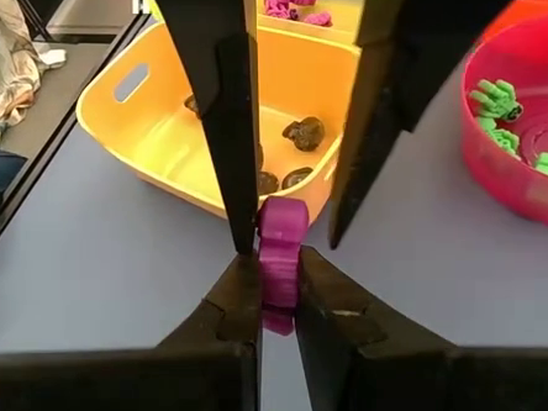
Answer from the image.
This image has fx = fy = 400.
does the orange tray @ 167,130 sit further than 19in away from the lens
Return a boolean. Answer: false
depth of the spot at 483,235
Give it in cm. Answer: 21cm
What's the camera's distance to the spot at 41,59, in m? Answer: 1.89m
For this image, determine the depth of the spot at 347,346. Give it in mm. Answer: 64mm
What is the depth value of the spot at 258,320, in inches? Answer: 3in
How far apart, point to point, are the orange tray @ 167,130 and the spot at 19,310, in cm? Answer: 15cm
